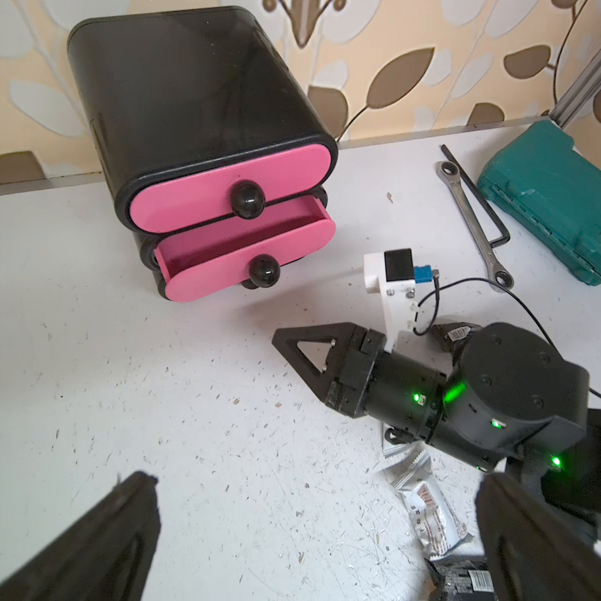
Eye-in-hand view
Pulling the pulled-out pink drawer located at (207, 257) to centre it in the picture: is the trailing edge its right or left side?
left
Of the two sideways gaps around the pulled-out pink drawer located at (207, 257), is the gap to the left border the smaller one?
yes
